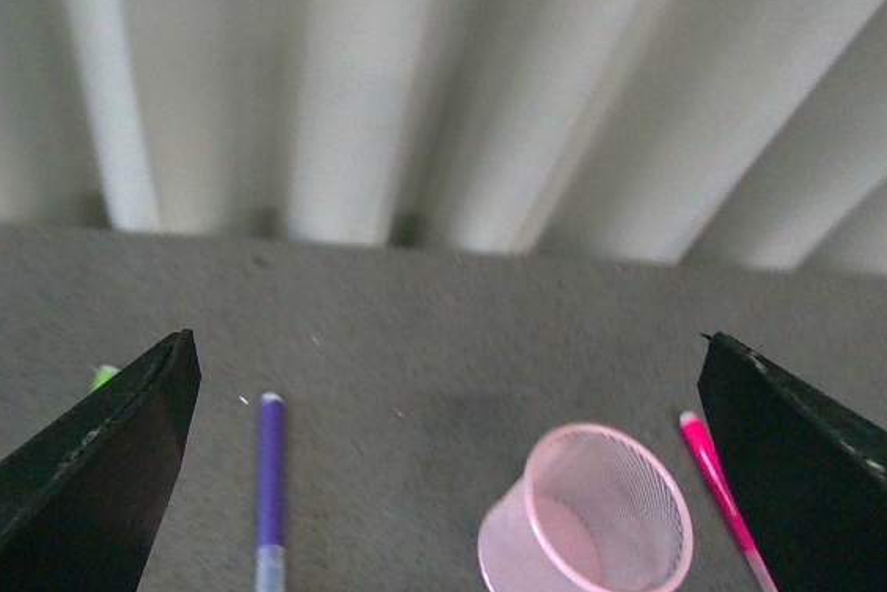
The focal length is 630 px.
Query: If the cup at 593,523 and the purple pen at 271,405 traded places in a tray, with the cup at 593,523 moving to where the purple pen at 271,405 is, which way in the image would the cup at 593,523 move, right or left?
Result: left
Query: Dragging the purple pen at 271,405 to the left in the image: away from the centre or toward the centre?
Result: away from the centre
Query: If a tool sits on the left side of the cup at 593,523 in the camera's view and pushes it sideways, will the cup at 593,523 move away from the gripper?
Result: yes
